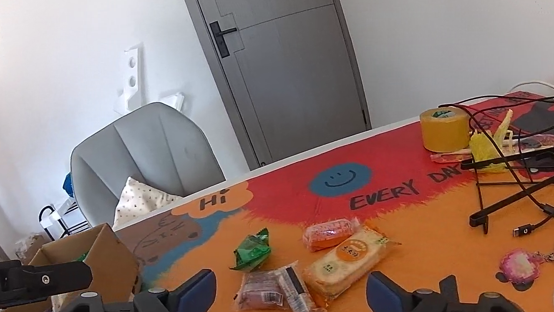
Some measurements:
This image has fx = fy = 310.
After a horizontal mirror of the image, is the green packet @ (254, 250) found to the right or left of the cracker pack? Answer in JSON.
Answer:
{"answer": "right"}
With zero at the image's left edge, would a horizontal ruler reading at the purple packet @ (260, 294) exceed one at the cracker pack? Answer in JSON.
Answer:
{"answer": "no"}
